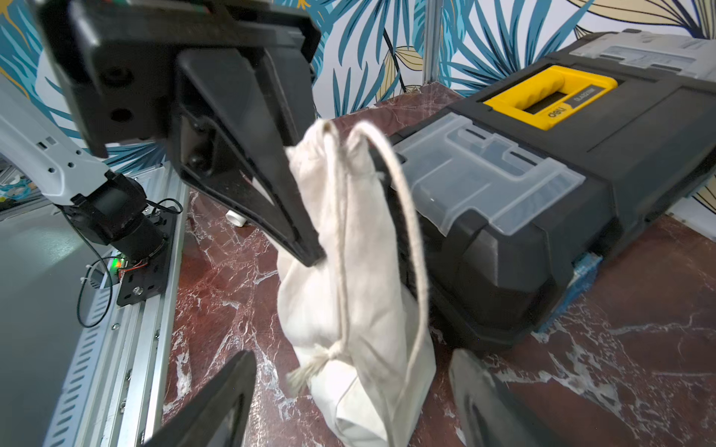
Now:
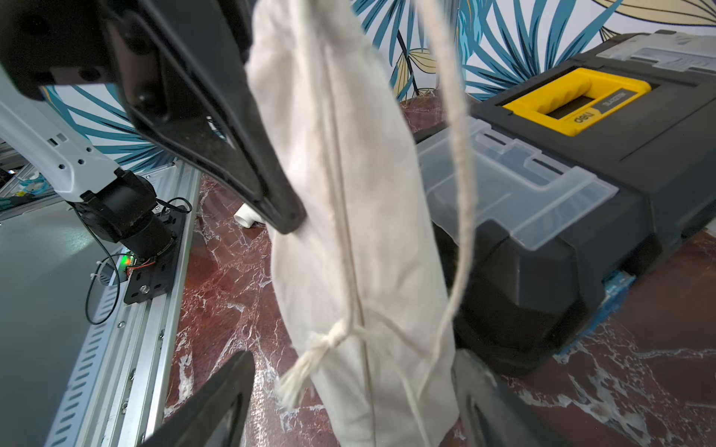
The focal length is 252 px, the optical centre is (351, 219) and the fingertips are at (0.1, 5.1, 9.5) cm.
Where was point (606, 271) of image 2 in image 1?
[576, 253]
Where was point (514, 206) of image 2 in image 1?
[492, 195]
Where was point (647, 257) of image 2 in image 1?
[612, 239]
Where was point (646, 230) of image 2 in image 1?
[609, 214]
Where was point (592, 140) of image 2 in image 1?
[563, 134]
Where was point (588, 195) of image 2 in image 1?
[558, 183]
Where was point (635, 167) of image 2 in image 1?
[601, 157]
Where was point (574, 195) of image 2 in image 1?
[546, 184]
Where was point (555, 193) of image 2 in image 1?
[530, 182]
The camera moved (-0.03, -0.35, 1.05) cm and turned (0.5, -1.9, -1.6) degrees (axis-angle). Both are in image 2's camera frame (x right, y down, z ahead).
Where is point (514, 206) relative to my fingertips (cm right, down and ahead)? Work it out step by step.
Match in image 1: (492, 195)
Lens distortion: small
Without the rotation = (492, 195) rotated by (-0.5, 1.9, 1.6) degrees = (504, 201)
Shift in x = 504 − 514 = -10 px
Pixels from centre = 504 − 351 = 153 px
Depth = (focal length × move right − pixels from centre × move ahead) ÷ shift = (252 × (-0.03) − 153 × 1.05) ÷ (-10) = (-7.56 − 160.65) ÷ (-10) = -168.21 ÷ (-10) = 16.8 cm
Right of the camera = (x − centre x) × depth ÷ focal length = (514 − 351) × 16.8 ÷ 252 = 10.9 cm
Down from the camera = (y − centre y) × depth ÷ focal length = (206 − 219) × 16.8 ÷ 252 = -0.9 cm
From the fingertips = (right, down, depth) − fingertips = (10.9, -0.9, 16.8) − (0.1, 5.1, 9.5) = (10.8, -6.0, 7.3) cm
Is that point where the fingertips would close? no
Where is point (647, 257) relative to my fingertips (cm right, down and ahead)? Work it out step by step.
Match in image 1: (612, 239)
Lens distortion: small
Without the rotation = (612, 239) rotated by (-0.5, 1.9, 1.6) degrees = (629, 250)
Shift in x = 629 − 647 = -18 px
Pixels from centre = 629 − 351 = 278 px
Depth = (focal length × move right − pixels from centre × move ahead) ÷ shift = (252 × (-0.03) − 278 × 1.05) ÷ (-18) = (-7.56 − 291.9) ÷ (-18) = -299.46 ÷ (-18) = 16.6 cm
Right of the camera ≈ 19.6 cm
Down from the camera ≈ 2.3 cm
From the fingertips = (right, down, depth) − fingertips = (19.6, 2.3, 16.6) − (0.1, 5.1, 9.5) = (19.5, -2.8, 7.1) cm
Is that point where the fingertips would close? no
